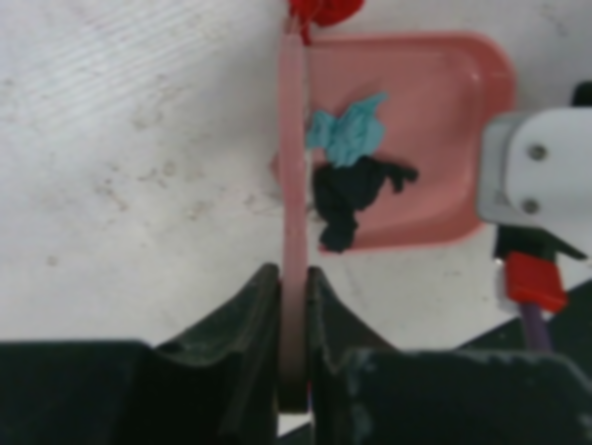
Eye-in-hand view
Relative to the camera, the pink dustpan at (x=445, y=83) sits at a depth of 26.3 centimeters.
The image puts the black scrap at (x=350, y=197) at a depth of 27.1 centimeters.
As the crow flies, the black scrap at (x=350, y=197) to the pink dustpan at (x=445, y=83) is 9.7 centimeters.
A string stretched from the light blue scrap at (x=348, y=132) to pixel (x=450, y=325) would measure 20.5 centimeters.
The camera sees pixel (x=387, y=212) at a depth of 29.4 centimeters.
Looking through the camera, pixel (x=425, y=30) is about 24.0 centimeters away.
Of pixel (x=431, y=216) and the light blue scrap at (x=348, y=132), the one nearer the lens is the light blue scrap at (x=348, y=132).
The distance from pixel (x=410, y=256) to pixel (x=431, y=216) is 3.6 centimeters.
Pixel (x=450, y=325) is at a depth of 35.0 centimeters.
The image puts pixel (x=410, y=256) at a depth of 31.4 centimeters.
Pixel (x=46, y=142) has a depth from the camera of 23.9 centimeters.
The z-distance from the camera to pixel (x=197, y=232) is 27.6 centimeters.
